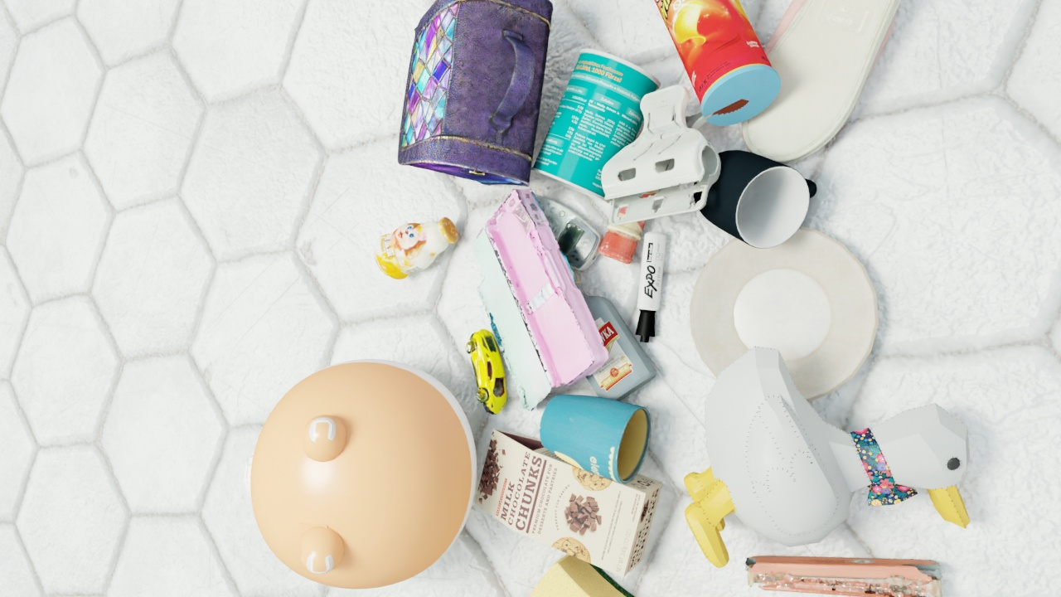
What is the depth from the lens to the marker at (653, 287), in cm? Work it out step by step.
Edge pixels: (655, 231), (645, 343)
True size across the view ≈ 12.8 cm
Size in pixels = √((655 − 645)² + (343 − 231)²) = 112 px
Focal length ≈ 760 px
Distance from the camera = focal length × true size / size in pixels = 760 × 12.8 / 112 = 86.9 cm
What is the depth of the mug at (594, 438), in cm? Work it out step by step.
Edge pixels: (540, 419), (646, 450)
True size across the view ≈ 12.2 cm
Size in pixels = √((646 − 540)² + (450 − 419)²) = 110 px
Distance from the camera = focal length × true size / size in pixels = 760 × 12.2 / 110 = 84.3 cm
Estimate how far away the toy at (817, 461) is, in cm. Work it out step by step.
Edge pixels: (684, 479), (962, 479)
True size across the view ≈ 27.0 cm
Size in pixels = 962 − 684 = 278 px
Distance from the camera = focal length × true size / size in pixels = 760 × 27.0 / 278 = 73.8 cm
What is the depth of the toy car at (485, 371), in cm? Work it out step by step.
Edge pixels: (480, 329), (498, 413)
True size across the view ≈ 10.6 cm
Size in pixels = √((498 − 480)² + (413 − 329)²) = 86 px
Distance from the camera = focal length × true size / size in pixels = 760 × 10.6 / 86 = 93.7 cm
